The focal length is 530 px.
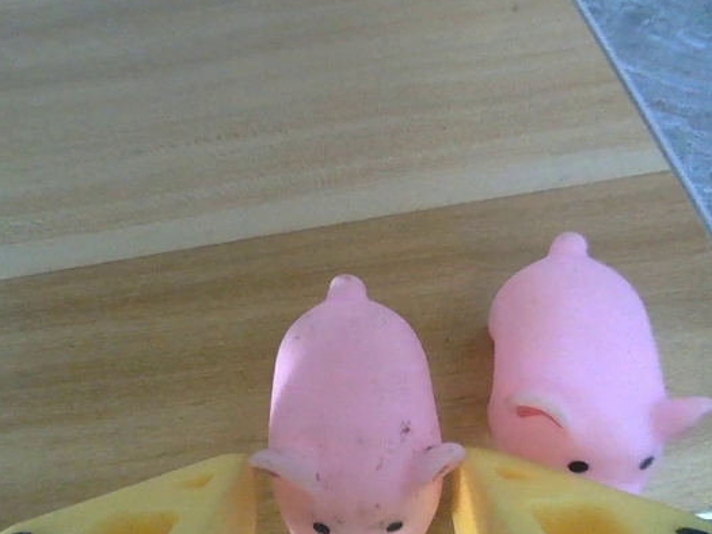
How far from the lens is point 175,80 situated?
15.7 centimetres

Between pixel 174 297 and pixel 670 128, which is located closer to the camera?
pixel 174 297

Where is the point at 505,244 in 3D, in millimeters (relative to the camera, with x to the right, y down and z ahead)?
(36, -5, 130)

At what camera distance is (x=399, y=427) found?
81mm

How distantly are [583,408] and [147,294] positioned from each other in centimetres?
9.6

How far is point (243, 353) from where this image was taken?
117mm

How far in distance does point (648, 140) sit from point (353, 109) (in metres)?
0.081

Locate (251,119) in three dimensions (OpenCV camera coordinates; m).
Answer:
(-0.030, -0.042, 0.150)

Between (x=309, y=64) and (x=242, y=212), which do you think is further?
(x=309, y=64)

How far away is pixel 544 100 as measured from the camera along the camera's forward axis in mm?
152

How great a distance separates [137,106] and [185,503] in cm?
12.1

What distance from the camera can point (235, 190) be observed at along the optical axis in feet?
0.454

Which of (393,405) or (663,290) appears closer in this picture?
(393,405)

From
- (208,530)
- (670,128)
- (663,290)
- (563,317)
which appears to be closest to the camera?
(208,530)

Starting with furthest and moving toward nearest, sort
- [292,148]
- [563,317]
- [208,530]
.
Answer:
[292,148] → [563,317] → [208,530]

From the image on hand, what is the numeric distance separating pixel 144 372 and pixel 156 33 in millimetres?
112

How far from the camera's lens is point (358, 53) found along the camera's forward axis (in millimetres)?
162

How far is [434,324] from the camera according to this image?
0.393ft

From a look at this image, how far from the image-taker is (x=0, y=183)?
14.0 cm

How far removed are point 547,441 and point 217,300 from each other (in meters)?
0.077

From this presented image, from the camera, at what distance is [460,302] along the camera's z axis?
122mm

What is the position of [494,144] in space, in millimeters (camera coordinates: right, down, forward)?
(37, -33, 144)
